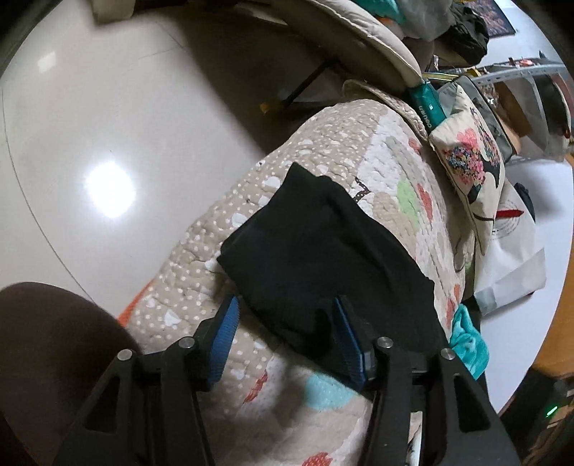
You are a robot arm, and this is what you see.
Query: Could you check which is nearer to the camera, the spot at <287, 355> or the spot at <363, 199>? Tell me briefly.
Result: The spot at <287, 355>.
Query: Estimate the camera's range to the spot at <342, 428>. Use centimetres. Answer in a sentence.
Result: That's 15.5 cm.
Query: What is the distance between the spot at <363, 199> and the spot at <462, 176>, measured point to point, in centimetres? Answer in a sentence.
Result: I get 36.7 cm.
Query: between the spot at <462, 176> and the spot at <203, 294> which is further from camera
Tell me briefly.
Result: Looks like the spot at <462, 176>.
Query: Estimate the camera's range to the spot at <410, 104>. Use centimetres. Tell me briefly.
Result: 40.0 cm.
Query: Measure the straight-line distance from the spot at <203, 294> to the spot at <132, 208>. Use centimetres. Answer in a sentence.
Result: It comes to 35.2 cm.
